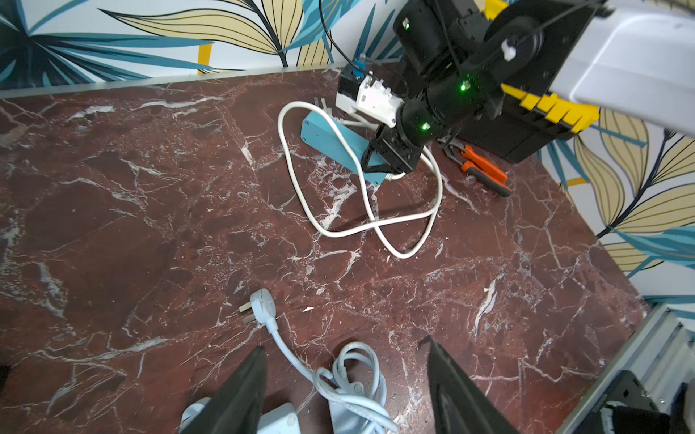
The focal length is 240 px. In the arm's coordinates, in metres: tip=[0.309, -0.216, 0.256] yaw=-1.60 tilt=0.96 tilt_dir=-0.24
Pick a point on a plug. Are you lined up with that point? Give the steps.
Plug: at (261, 305)
Spot straight below the gripper: (291, 348)
Offset right in the picture ≈ -0.040 m
Offset up in the picture ≈ 0.042 m
Picture right, in the arm's axes = (cos(yaw), sin(yaw)) = (cos(-1.60), sin(-1.60)) = (-0.029, -1.000)
Picture up, in the arm's axes = (-sin(yaw), cos(yaw)) = (1.000, -0.029)
Move = offset right × picture right + offset up × picture up = -0.040 × (-0.029, -1.000) + 0.042 × (1.000, -0.029) = (0.043, 0.039) m
Target = tip + move = (0.309, -0.216) + (0.043, 0.039) = (0.352, -0.177) m
Distance to move = √(0.043² + 0.039²) = 0.058 m
Lined up (within 0.02 m)? 0.058 ≥ 0.02, so no
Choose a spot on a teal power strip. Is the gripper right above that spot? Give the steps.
Teal power strip: at (319, 137)
Spot straight below the gripper: (291, 348)
Offset right in the picture ≈ 0.016 m
Offset up in the picture ≈ 0.294 m
Picture right, in the arm's axes = (cos(yaw), sin(yaw)) = (cos(-1.60), sin(-1.60)) = (-0.029, -1.000)
Picture up, in the arm's axes = (-sin(yaw), cos(yaw)) = (1.000, -0.029)
Move = offset right × picture right + offset up × picture up = 0.016 × (-0.029, -1.000) + 0.294 × (1.000, -0.029) = (0.294, -0.025) m
Target = tip + move = (0.309, -0.216) + (0.294, -0.025) = (0.603, -0.241) m
Distance to move = √(0.294² + (-0.025)²) = 0.295 m
Lined up (within 0.02 m)? 0.295 ≥ 0.02, so no
